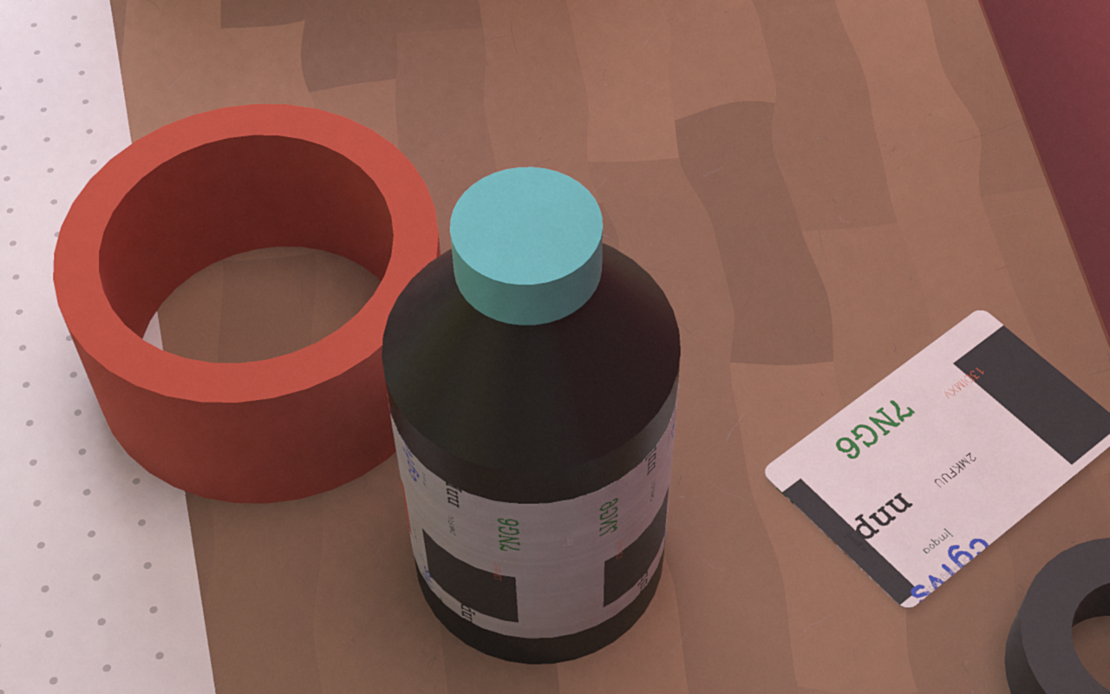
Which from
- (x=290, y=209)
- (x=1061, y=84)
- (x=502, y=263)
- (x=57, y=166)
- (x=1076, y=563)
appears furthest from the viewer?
(x=1061, y=84)

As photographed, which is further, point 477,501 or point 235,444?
point 235,444

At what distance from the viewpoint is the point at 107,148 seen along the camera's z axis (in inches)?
20.59

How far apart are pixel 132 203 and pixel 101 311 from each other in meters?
0.040

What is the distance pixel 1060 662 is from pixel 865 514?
0.216 ft

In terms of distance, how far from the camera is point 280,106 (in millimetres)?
467

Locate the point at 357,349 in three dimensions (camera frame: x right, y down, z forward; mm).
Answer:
(-49, 1, 418)

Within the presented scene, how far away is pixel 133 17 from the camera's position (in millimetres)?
557

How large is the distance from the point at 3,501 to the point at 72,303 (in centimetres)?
6.2

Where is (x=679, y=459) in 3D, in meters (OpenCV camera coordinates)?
(0.033, 0.030, 0.455)

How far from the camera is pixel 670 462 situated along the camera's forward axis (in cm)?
39.0

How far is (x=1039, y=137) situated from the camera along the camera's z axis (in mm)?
790

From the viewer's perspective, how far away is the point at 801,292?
1.600 ft

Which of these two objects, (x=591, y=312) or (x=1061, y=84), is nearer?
(x=591, y=312)

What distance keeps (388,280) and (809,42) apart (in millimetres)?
189

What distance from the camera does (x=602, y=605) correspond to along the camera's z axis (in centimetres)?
40.3

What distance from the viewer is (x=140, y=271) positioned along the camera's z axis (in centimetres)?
47.0

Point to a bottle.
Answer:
[534, 422]
